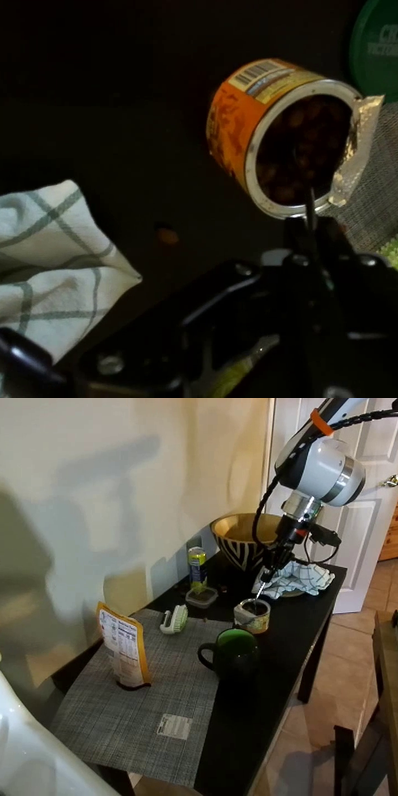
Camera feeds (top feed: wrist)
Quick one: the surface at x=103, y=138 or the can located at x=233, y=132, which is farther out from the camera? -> The surface at x=103, y=138.
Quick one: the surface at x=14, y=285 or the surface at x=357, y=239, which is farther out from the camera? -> The surface at x=357, y=239.
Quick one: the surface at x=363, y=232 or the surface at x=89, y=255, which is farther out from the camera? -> The surface at x=363, y=232.
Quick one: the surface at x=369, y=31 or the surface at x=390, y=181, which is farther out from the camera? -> The surface at x=390, y=181.
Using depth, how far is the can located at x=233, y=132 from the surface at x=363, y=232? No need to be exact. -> Approx. 22 centimetres.
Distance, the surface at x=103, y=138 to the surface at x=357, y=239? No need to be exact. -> Approx. 25 centimetres.
